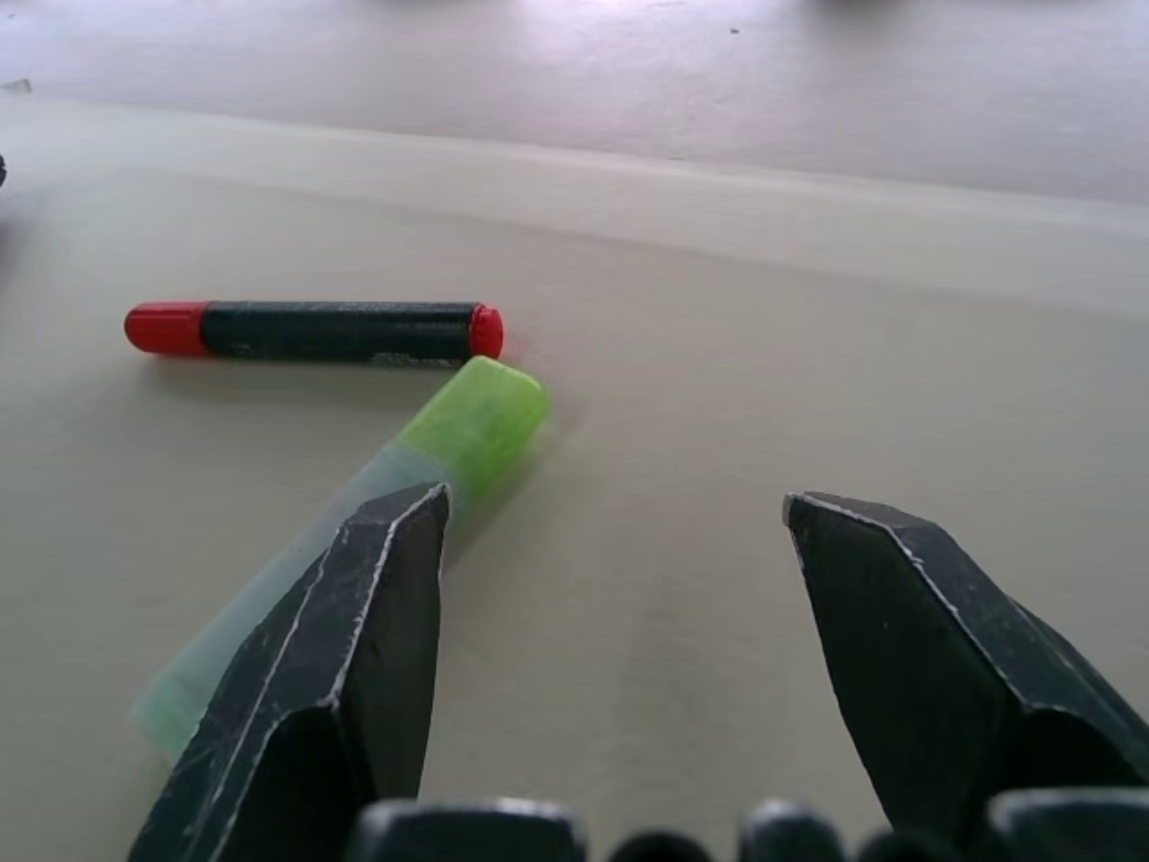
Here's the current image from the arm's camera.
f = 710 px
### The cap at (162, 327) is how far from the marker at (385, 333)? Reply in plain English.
A string stretched from the marker at (385, 333) to the cap at (162, 327) would measure 2.6 inches.

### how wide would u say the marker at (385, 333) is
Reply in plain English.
To grasp the marker at (385, 333), the gripper must open about 0.6 inches.

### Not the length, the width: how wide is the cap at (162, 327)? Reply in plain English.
Side to side, the width of the cap at (162, 327) is about 0.6 inches.

